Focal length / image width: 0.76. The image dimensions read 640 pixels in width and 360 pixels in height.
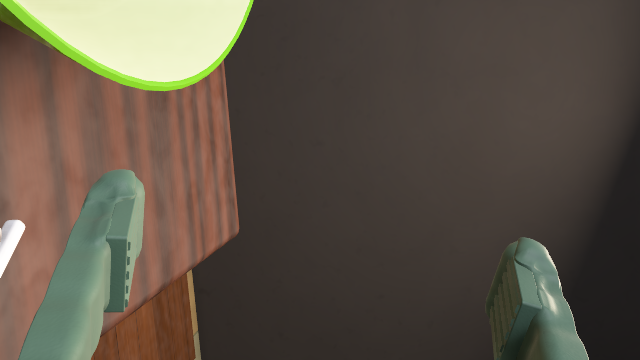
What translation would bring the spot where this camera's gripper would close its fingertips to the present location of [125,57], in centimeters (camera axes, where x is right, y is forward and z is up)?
(-12.5, 13.7, 10.1)

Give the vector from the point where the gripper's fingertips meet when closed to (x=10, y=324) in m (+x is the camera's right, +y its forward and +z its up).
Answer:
(-0.201, 0.140, -0.071)

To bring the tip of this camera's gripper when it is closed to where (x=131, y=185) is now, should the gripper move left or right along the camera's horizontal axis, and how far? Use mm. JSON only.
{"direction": "left", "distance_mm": 61}

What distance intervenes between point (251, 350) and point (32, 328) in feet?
7.69

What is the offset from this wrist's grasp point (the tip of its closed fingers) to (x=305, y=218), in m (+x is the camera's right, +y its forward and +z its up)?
(-0.066, 2.008, -0.150)

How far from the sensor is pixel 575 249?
203.9 centimetres

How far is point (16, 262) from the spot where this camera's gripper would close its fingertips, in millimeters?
253

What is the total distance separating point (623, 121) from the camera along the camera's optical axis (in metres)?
1.96

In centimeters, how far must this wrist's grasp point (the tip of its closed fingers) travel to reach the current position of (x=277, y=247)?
207.0

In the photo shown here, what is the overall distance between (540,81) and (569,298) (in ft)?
3.02

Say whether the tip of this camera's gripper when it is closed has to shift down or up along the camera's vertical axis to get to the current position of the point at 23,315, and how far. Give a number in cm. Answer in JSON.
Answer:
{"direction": "down", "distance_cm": 6.8}

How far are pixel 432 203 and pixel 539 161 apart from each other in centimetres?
46.7

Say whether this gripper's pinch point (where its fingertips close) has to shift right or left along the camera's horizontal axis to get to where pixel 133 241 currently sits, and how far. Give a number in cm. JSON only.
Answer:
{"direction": "left", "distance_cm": 5.6}

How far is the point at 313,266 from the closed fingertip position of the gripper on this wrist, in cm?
206.2

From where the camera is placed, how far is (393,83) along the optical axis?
2062 mm

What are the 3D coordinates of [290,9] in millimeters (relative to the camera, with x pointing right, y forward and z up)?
(-126, 2084, 730)

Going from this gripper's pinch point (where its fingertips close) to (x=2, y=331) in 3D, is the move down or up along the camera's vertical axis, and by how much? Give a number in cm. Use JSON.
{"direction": "down", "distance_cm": 7.3}

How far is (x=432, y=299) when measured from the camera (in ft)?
7.04

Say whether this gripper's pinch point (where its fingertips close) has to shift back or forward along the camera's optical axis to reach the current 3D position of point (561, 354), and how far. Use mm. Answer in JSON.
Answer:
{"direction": "back", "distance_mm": 55}

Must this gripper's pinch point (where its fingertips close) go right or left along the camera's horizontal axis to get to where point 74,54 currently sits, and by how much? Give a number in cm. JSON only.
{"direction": "left", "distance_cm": 11.0}
